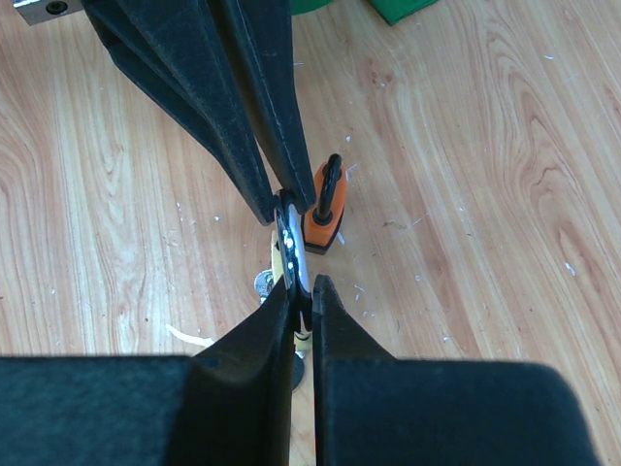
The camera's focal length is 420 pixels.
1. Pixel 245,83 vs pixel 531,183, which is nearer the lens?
Pixel 245,83.
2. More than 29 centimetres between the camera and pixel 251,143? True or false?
False.
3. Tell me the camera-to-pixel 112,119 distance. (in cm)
Approx. 27.9 centimetres.
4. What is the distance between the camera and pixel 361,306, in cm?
Approx. 25.3 centimetres.
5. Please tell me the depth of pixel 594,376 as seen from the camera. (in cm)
Approx. 24.8 centimetres.
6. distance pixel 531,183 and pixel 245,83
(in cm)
Approx. 24.1 centimetres.
